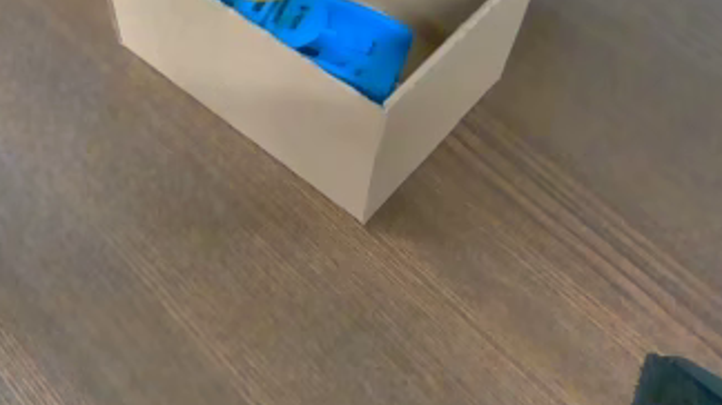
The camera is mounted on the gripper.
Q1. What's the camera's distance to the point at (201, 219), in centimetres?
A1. 38.0cm

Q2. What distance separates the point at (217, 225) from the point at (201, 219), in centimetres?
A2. 0.9cm

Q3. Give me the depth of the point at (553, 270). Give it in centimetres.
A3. 38.5cm

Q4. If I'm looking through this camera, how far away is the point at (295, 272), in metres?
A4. 0.370m

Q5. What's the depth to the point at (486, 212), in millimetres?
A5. 397mm

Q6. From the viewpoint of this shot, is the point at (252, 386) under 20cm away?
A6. no

